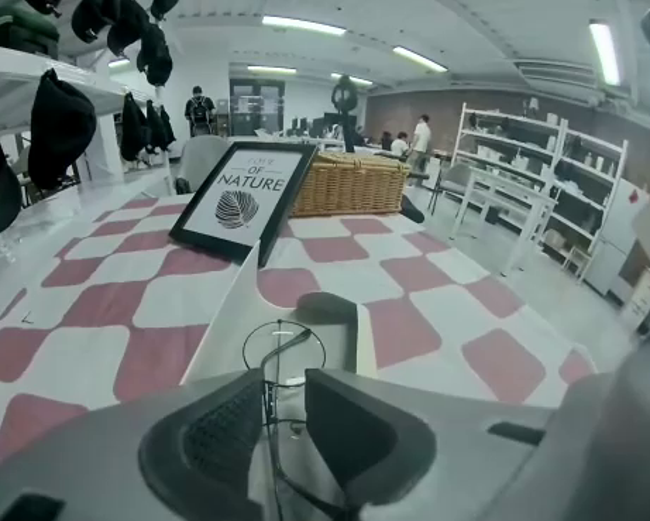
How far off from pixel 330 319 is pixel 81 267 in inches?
12.31

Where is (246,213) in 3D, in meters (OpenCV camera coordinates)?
(-0.098, -0.060, 0.251)

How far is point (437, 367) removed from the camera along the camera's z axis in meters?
0.151

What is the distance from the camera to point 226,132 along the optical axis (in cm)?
360.8

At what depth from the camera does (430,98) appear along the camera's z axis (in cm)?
405.5

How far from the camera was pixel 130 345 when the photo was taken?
11.2 centimetres

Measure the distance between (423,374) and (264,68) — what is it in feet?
17.648

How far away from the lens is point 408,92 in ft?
14.544

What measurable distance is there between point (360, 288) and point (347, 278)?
0.76 inches

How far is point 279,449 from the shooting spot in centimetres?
10.2

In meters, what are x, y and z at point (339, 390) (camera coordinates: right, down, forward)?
(0.007, 0.053, 0.080)

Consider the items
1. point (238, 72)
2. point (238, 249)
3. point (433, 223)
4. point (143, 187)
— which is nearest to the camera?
point (238, 249)

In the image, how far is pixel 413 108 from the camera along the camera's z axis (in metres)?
4.417

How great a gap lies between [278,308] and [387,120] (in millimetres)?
6145

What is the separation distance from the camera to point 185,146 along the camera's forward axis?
0.803m

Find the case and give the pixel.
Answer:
(233,324)

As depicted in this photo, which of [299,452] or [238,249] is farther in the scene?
[238,249]

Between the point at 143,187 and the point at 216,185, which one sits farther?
the point at 143,187
